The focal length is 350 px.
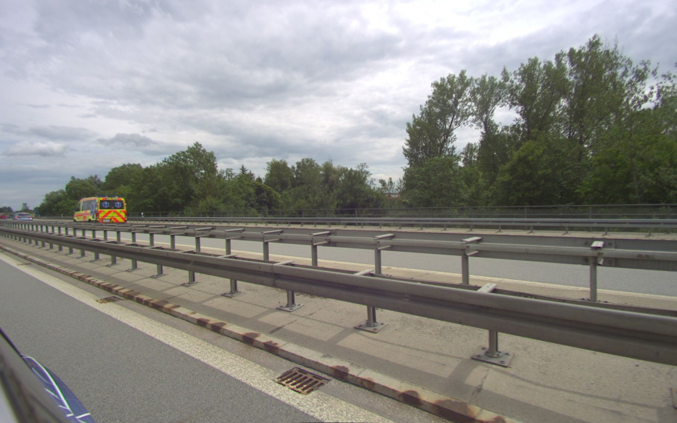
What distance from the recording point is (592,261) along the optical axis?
13.0ft

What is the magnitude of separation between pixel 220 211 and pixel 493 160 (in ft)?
134

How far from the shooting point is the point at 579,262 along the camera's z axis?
398 centimetres

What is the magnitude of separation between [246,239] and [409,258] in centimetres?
375

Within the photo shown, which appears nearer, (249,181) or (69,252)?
(69,252)

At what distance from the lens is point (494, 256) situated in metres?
4.60

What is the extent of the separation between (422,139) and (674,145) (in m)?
30.3

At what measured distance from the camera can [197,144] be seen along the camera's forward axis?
75984mm

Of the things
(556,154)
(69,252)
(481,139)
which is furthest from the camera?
(481,139)

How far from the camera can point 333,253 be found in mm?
9047

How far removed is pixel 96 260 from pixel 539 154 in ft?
112

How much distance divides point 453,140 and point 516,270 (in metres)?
52.7

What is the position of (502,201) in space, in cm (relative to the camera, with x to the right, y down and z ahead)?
(1728, -91, 3579)

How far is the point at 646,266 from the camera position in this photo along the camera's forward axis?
3.60 m

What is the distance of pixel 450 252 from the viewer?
4980 millimetres

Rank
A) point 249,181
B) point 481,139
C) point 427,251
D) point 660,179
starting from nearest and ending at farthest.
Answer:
point 427,251
point 660,179
point 481,139
point 249,181

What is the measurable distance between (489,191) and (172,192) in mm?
55975

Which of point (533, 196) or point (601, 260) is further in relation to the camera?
point (533, 196)

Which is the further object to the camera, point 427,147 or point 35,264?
point 427,147

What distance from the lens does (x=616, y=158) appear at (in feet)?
99.2

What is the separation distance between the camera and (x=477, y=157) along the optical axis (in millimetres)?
53696

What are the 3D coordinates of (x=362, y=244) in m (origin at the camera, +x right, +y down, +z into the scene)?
(0.49, 0.57, 5.99)

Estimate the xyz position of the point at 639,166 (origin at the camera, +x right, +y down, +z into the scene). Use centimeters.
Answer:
(2407, -337, 2768)
